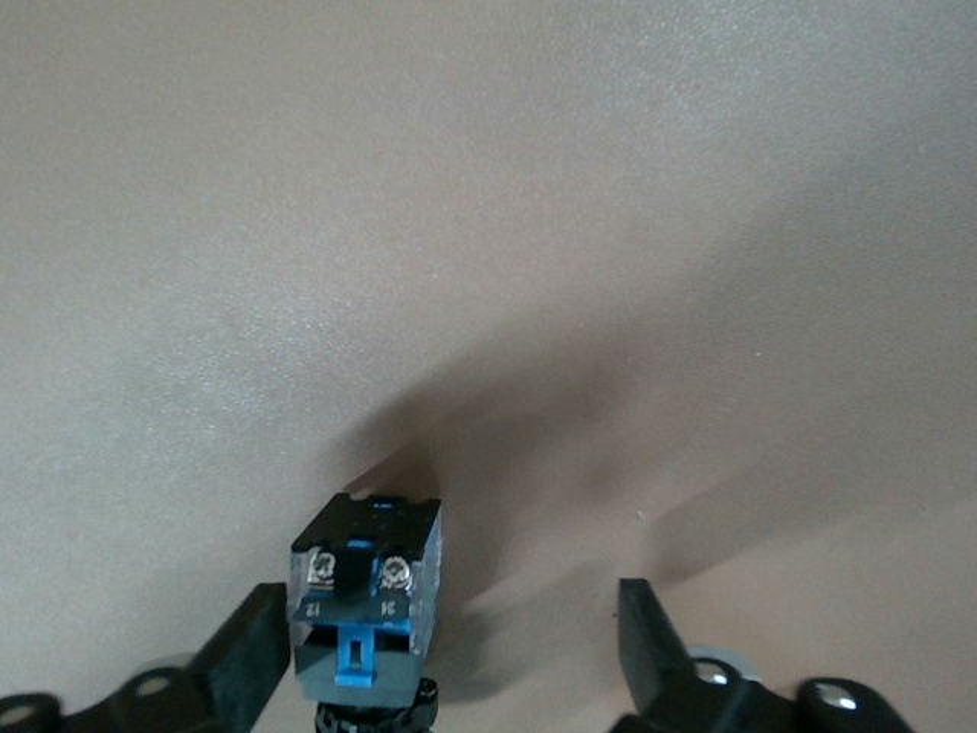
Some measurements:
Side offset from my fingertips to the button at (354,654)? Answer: Left by 2.0 centimeters.
